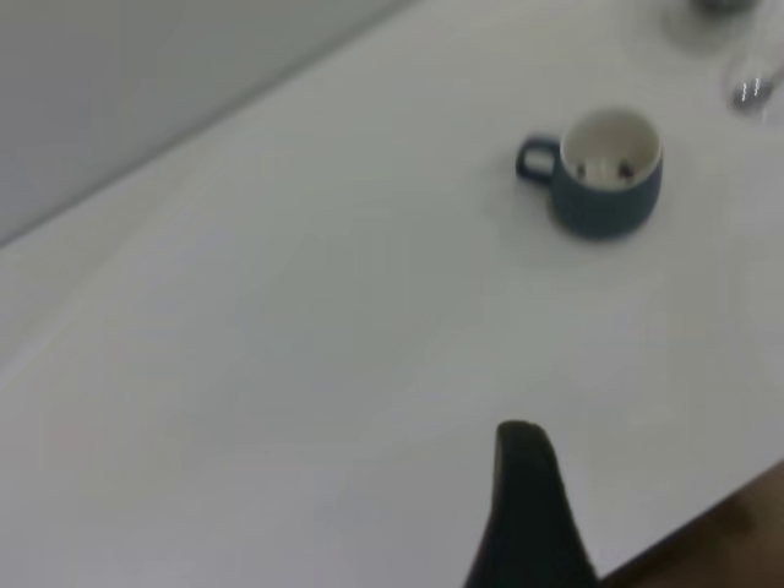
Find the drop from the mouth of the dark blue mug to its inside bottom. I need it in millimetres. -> around 72 mm
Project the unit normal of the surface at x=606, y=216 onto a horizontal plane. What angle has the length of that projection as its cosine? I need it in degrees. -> around 3°
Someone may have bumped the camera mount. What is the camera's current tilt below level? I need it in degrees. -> around 65°
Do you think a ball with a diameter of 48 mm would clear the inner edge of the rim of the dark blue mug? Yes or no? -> yes
